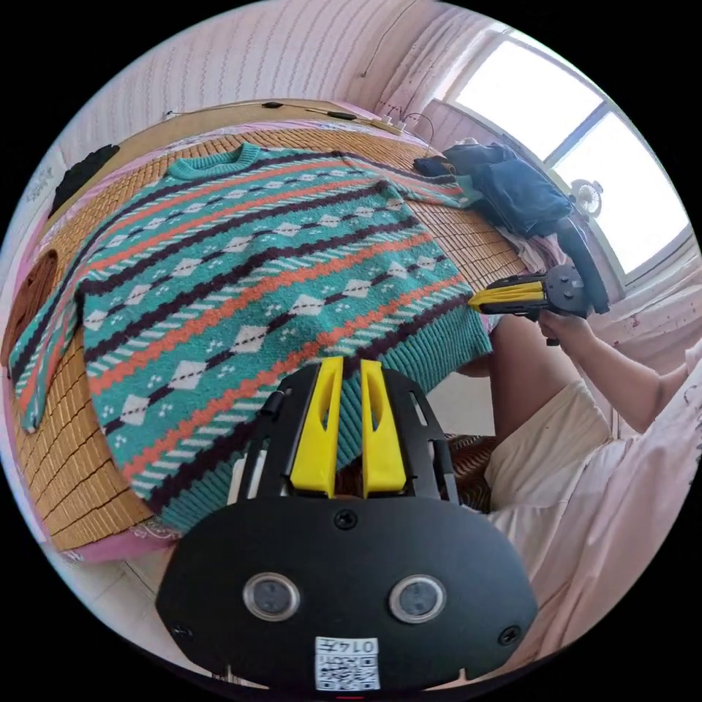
dist pixel (249, 307) to pixel (352, 361)? Reply in plain English. Answer: The real-world distance between pixel (249, 307) and pixel (352, 361) is approximately 11.8 cm.
From where this photo was taken, how far away is the patterned sweater at (248, 292)? Reply in plain English. Answer: Along the camera's viewing axis, the patterned sweater at (248, 292) is 19.3 cm out.
how far apart pixel (502, 340) and pixel (297, 286)
Reply in plain English. Answer: Measured in 3D, the distance from pixel (502, 340) to pixel (297, 286) is 37.5 cm.
